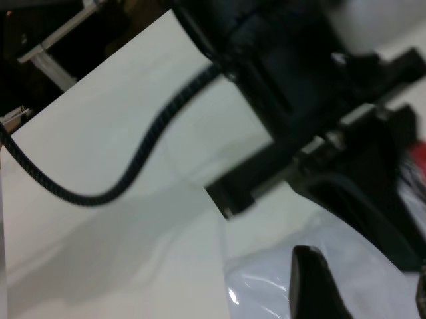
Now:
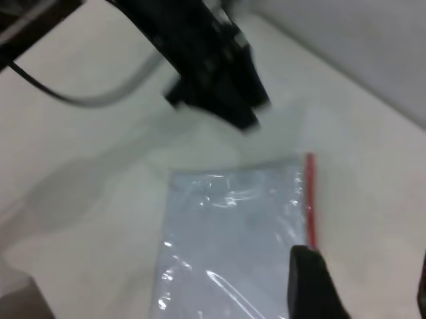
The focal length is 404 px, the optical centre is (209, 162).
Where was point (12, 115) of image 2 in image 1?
[67, 125]
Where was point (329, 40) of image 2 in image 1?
out of view
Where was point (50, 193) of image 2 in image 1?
[76, 231]
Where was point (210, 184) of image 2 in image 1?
hidden
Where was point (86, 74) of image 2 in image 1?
[155, 73]
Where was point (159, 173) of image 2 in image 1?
[223, 220]
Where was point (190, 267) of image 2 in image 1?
out of view
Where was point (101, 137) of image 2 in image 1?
[154, 158]
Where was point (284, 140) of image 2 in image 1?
out of view
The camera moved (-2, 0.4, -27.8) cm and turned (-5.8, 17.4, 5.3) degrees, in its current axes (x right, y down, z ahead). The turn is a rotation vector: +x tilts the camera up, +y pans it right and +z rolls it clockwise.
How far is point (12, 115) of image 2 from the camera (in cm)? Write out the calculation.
Same point in image 1: (67, 125)
Lens distortion: small
Without the rotation = (67, 125) rotated by (5.8, -17.4, -5.3) degrees = (-102, 95)
Shift in x = -102 - 12 = -114 px
Pixels from centre = -102 - 209 = -311 px
Depth = (focal length × move right - pixels from centre × move ahead) / shift = (404 × (-2) - (-311) × (-27.8)) / (-114) = (-808 - 8645.8) / (-114) = -9453.8 / (-114) = 82.9 cm
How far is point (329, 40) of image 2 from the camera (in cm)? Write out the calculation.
Same point in image 1: out of view, so can't triangulate
Depth by eye ≈ 62.9 cm
